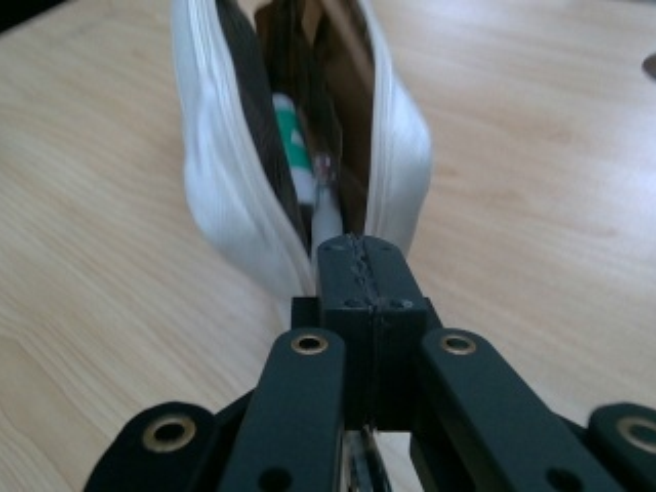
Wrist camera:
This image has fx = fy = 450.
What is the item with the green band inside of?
It is inside the open white pouch.

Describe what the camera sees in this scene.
A black gripper with brass-coloured rings at its joints reaches toward an open white zippered pouch with a dark lining. The pouch holds a few items, including a white one with a green band. Everything is over a light wood-grain table.

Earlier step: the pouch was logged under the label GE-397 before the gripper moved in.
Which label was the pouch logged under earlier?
The pouch was logged under the label GE-397.

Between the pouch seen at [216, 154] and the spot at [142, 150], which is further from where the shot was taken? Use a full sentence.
When the spot at [142, 150] and the pouch seen at [216, 154] are compared by camera distance, the farther is the spot at [142, 150].

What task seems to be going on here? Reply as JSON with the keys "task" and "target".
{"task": "putting an item into or taking one out of a pouch", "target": "open white zippered pouch"}

